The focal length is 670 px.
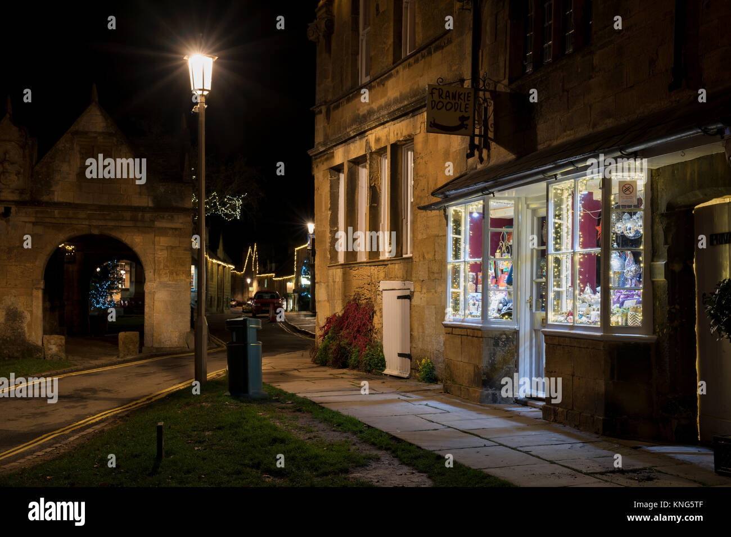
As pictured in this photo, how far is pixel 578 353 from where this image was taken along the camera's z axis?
8.83 meters

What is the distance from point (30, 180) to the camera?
2178 centimetres

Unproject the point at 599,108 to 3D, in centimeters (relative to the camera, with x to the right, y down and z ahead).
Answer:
(319, -219, 917)

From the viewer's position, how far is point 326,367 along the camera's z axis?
58.1 ft

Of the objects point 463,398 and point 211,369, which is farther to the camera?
point 211,369

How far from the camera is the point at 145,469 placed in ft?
22.7

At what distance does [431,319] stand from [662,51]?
7.13 metres

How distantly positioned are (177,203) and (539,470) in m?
18.7

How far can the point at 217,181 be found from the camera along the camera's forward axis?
38.7 meters

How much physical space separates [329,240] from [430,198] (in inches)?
220

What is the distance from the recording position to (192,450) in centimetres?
783

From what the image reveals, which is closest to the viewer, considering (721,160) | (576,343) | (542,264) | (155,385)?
(721,160)

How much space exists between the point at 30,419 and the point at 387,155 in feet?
30.7

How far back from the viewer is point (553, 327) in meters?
9.45

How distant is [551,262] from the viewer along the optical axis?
9.70 metres

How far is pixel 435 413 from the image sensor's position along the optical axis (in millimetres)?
10203

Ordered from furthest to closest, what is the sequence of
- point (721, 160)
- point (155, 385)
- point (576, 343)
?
point (155, 385) → point (576, 343) → point (721, 160)

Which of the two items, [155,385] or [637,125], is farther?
[155,385]

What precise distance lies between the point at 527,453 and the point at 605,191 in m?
3.41

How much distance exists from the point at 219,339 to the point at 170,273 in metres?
7.04

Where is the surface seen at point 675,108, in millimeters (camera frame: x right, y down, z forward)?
(3550, -1841, 7695)

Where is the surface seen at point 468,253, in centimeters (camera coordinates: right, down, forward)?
(185, -28, 1209)

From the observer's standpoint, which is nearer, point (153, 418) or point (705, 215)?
point (705, 215)
